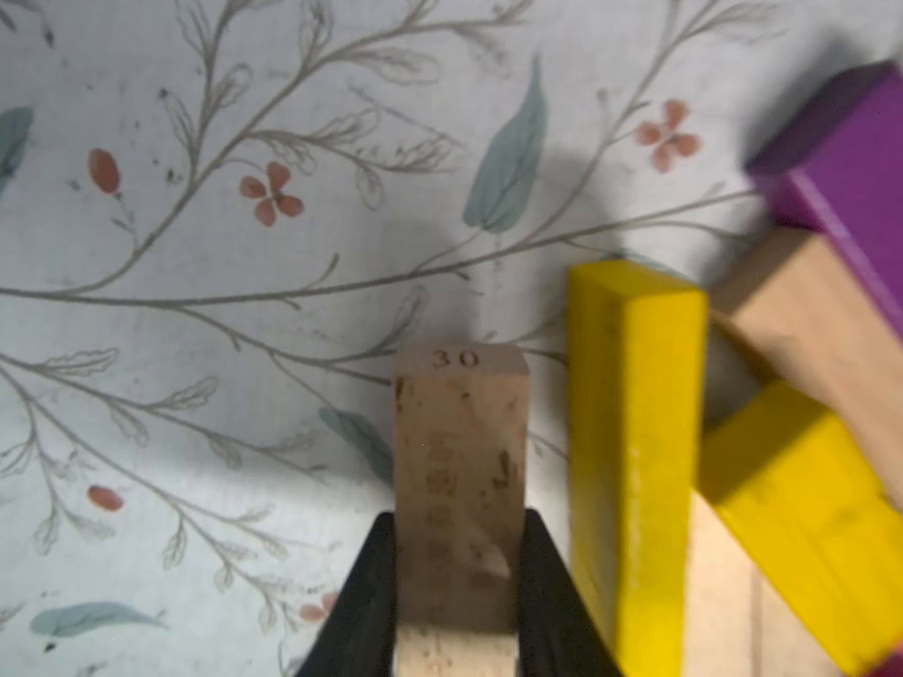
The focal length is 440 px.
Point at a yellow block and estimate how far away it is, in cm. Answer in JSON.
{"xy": [793, 491], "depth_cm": 8.4}
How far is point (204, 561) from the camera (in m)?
0.109
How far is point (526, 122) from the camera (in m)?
0.093
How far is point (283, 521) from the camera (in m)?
0.108
